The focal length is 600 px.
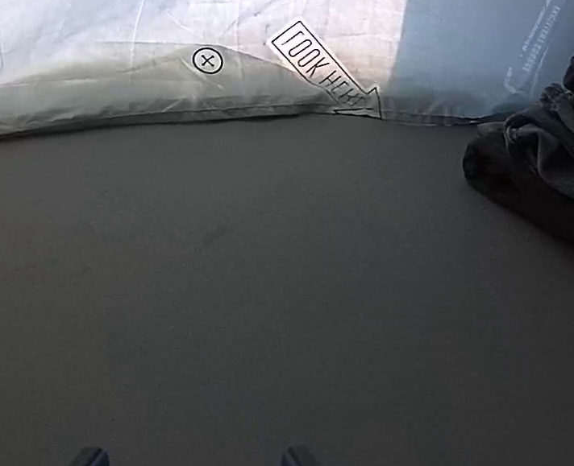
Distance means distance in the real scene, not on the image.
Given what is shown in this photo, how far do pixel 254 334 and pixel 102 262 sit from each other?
11.8 centimetres

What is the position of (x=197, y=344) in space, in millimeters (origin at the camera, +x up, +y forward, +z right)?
(-64, 338, -51)

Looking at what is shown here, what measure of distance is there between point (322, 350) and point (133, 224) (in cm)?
17.4

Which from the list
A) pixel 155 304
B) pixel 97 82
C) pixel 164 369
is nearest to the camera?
pixel 164 369

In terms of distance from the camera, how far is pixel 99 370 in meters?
0.312

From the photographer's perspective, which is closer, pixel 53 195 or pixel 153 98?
pixel 53 195

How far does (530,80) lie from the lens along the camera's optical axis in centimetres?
65.0

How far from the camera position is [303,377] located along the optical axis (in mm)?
328

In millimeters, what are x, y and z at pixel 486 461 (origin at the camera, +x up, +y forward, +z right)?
(-118, 294, 111)

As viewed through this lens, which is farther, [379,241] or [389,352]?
[379,241]

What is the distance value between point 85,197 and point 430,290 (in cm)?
26.9

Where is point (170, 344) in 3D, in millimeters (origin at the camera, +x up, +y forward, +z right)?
(-64, 336, -67)

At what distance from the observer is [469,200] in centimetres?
51.8

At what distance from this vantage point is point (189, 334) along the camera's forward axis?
34.4 centimetres

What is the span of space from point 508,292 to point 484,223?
0.090 m

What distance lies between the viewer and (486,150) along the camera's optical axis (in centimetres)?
51.1

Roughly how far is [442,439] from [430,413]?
0.019m

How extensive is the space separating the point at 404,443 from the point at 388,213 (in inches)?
8.74

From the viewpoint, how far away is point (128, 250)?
0.403 meters

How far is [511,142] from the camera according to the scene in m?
0.485

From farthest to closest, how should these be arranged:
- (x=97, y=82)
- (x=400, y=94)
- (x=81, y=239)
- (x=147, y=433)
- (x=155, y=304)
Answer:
(x=400, y=94) > (x=97, y=82) > (x=81, y=239) > (x=155, y=304) > (x=147, y=433)

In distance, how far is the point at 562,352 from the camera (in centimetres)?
37.3

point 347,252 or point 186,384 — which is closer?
point 186,384
